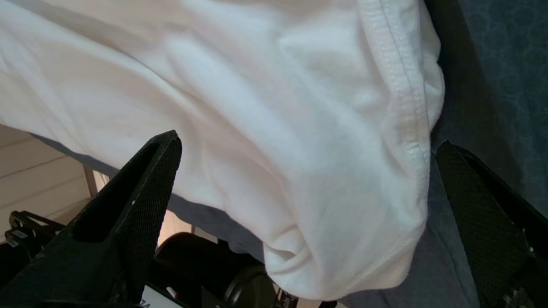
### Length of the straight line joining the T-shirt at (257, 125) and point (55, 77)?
24.2 centimetres

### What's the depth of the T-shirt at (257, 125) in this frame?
16.0 centimetres

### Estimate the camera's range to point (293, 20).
16.7 centimetres

